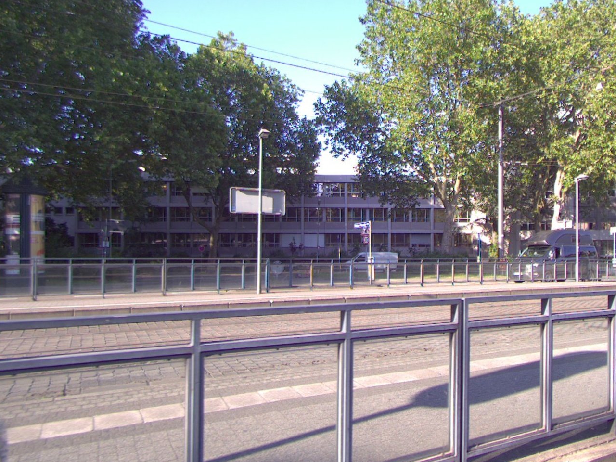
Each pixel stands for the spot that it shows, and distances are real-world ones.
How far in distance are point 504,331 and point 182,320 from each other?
21.2 ft

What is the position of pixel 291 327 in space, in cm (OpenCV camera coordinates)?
(-30, 179, 920)

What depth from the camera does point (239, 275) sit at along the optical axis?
1383 centimetres

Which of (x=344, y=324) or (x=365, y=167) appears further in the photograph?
(x=365, y=167)

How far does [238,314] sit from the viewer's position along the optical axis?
10983mm

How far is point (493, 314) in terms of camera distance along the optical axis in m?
10.7

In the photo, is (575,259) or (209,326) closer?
(209,326)

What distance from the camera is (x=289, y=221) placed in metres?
60.4

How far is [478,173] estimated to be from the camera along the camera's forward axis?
122ft

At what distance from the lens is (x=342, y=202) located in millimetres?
59959

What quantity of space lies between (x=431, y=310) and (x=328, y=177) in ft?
162

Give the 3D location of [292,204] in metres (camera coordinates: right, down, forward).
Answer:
(-1.83, -3.20, 60.79)

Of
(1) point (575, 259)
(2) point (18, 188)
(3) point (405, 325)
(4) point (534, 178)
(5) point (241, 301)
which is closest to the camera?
(3) point (405, 325)

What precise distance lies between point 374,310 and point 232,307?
11.2 ft

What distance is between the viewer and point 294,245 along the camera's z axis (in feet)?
197

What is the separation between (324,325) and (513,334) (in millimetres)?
3638

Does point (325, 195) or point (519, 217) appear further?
point (325, 195)

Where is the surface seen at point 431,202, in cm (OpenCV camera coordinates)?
(1587, -356, 5951)

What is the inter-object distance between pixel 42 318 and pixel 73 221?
56.7 metres

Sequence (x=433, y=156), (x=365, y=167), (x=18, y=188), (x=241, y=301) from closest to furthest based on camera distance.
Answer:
(x=241, y=301) → (x=18, y=188) → (x=433, y=156) → (x=365, y=167)

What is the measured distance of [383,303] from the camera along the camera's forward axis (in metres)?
12.6

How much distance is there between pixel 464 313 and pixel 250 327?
5061 millimetres

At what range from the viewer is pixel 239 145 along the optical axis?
44.7 m
